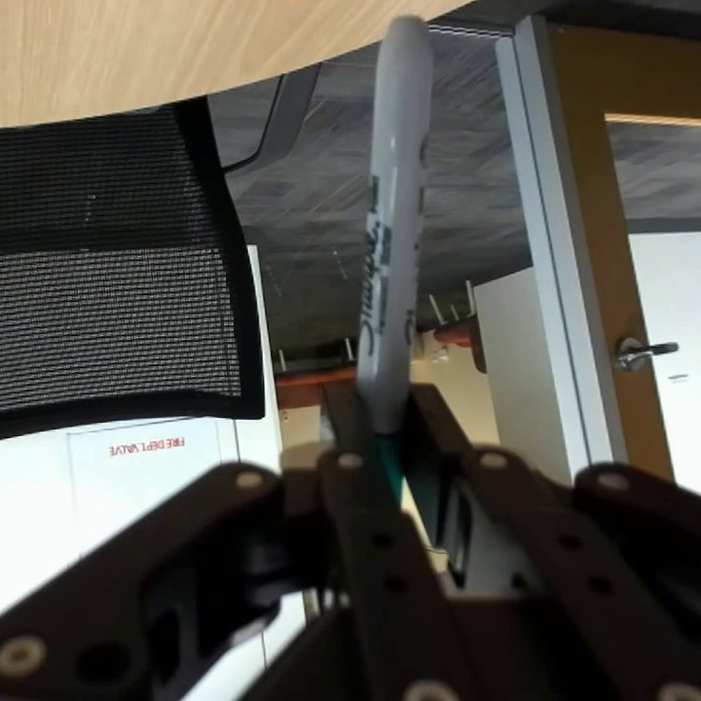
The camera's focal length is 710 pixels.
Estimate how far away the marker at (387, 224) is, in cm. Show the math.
True span: about 1.1 cm
Opposite edges: (367, 223), (422, 227)
Apparent span = sqrt((422 - 367)^2 + (227 - 223)^2) = 55 px
Depth = focal length * true span / apparent span = 710 * 1.1 / 55 = 14.2 cm
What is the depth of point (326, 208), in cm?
322.4
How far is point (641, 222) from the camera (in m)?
3.991
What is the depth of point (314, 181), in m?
2.848
